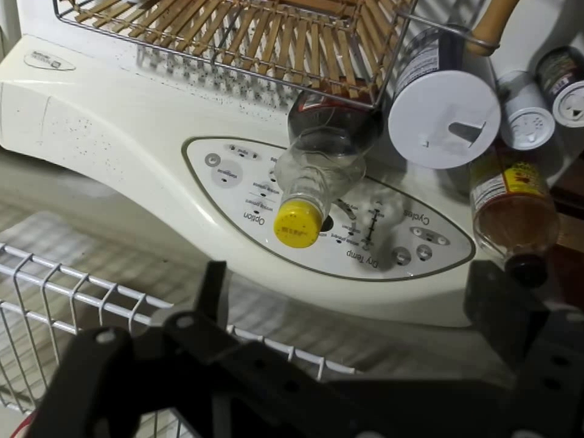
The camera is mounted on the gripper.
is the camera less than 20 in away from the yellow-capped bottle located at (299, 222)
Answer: Yes
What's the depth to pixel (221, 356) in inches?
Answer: 3.7 in
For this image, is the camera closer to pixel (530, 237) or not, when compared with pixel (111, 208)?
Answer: Yes
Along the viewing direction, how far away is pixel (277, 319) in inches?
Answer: 30.3 in
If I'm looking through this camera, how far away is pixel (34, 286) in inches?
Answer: 13.7 in
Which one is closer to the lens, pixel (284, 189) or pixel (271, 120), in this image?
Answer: Pixel (284, 189)
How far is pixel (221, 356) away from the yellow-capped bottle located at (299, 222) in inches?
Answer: 9.3 in
